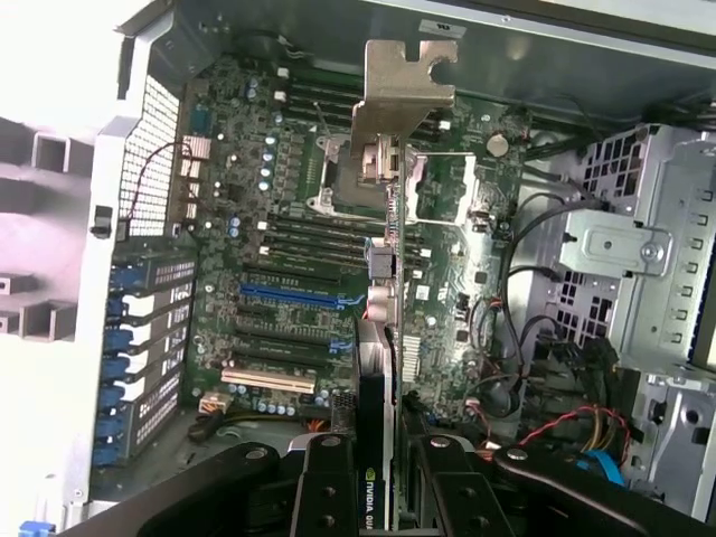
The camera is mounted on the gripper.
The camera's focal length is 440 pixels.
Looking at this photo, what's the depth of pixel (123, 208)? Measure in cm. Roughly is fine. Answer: 26
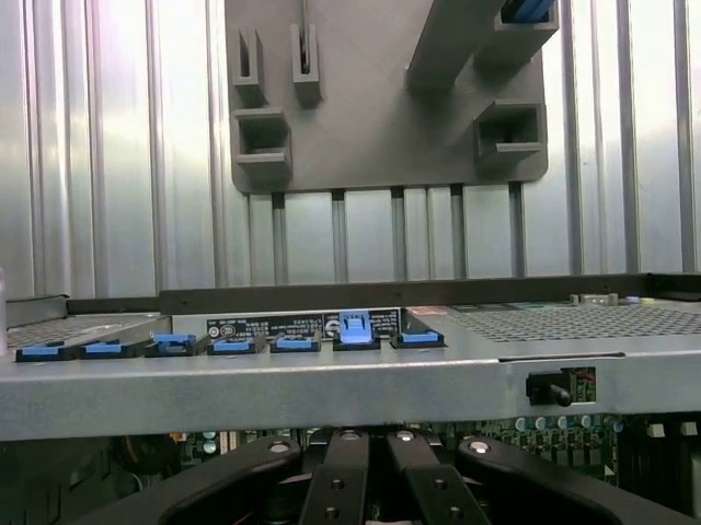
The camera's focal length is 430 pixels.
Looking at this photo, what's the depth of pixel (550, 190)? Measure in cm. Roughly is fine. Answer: 29
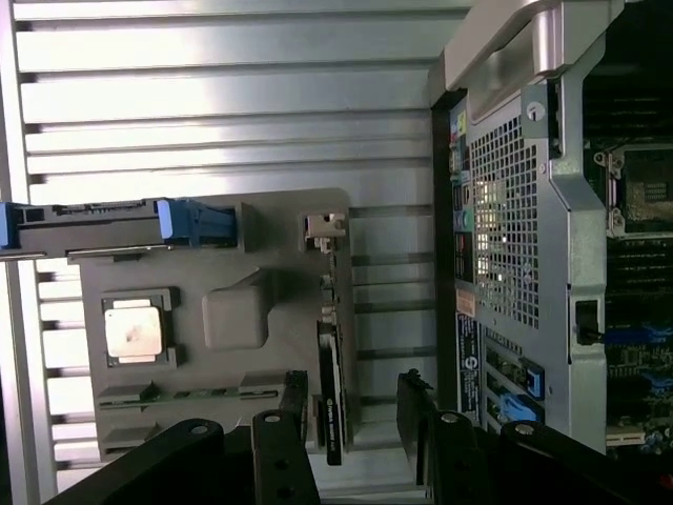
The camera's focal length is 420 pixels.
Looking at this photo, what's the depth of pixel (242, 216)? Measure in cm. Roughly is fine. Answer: 30
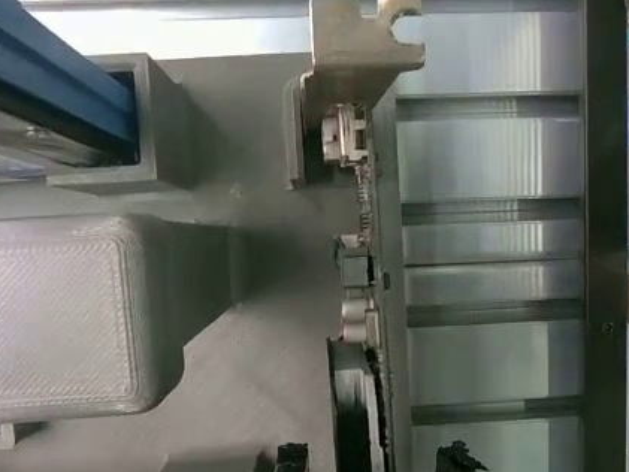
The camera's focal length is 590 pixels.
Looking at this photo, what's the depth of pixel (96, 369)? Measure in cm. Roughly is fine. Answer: 8
